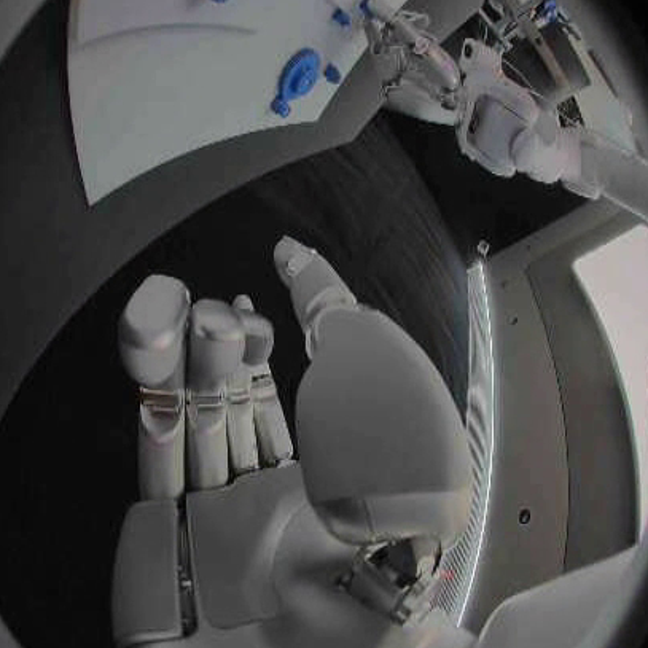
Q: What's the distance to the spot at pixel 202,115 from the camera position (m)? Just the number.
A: 0.148
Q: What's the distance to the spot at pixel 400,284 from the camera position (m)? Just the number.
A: 1.329
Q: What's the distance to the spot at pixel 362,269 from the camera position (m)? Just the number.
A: 1.118
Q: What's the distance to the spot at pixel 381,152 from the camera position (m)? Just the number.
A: 1.744
